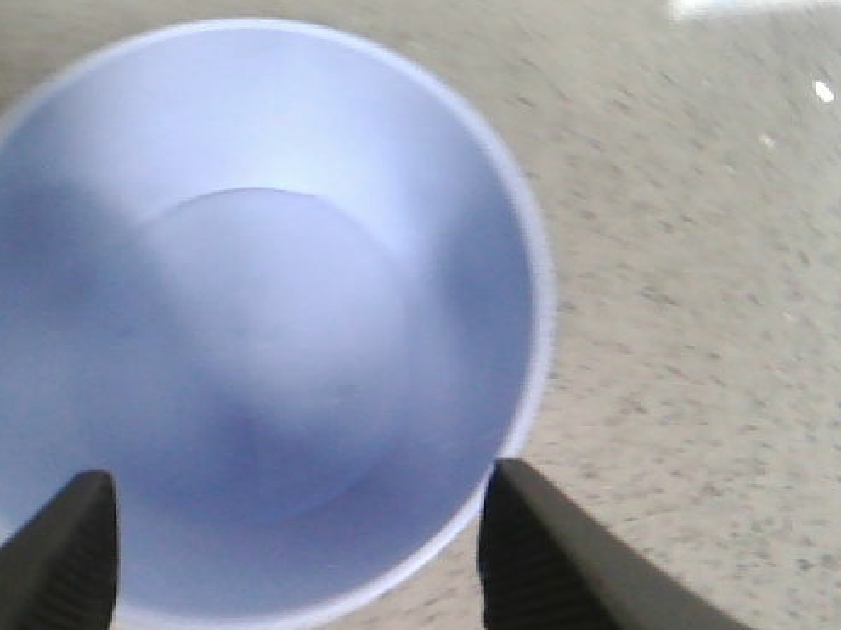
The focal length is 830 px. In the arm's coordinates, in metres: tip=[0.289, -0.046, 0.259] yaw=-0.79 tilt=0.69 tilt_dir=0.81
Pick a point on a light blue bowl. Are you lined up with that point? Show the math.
Light blue bowl: pixel (235, 274)
Where the gripper would land if it went straight down: (324, 557)
Error right in the image ~ -0.025 m
Error up in the image ~ 0.087 m
Image right, in the arm's axes = (cos(yaw), sin(yaw)) = (cos(-0.79), sin(-0.79)) = (0.704, -0.710)
Image up, in the arm's axes = (-sin(yaw), cos(yaw)) = (0.710, 0.704)
Move = error right * image right + error up * image up = -0.025 * (0.704, -0.710) + 0.087 * (0.710, 0.704) = (0.044, 0.079) m
Goal = tip + move = (0.289, -0.046) + (0.044, 0.079) = (0.333, 0.033) m
Distance to move = sqrt(0.044**2 + 0.079**2) = 0.090 m
Lined up (within 0.02 m)? 0.090 >= 0.02, so no
